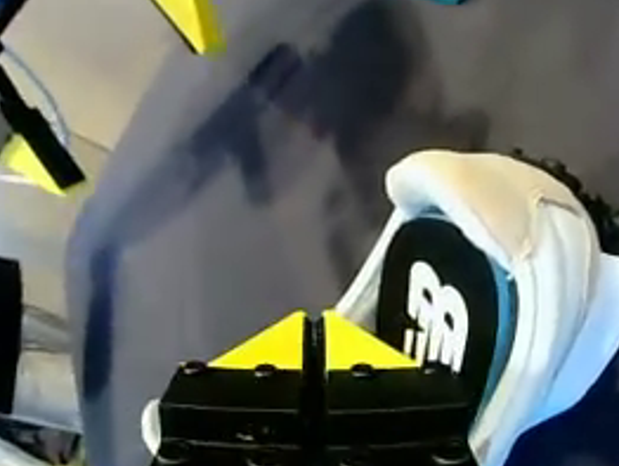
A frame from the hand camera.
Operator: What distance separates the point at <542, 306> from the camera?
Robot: 13.9cm.
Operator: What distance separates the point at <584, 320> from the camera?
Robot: 16.7cm.
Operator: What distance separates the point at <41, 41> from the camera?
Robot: 142.3cm.
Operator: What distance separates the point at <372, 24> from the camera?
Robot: 38.7cm.
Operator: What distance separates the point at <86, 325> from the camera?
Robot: 68.6cm.
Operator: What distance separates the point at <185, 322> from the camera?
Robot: 46.5cm.
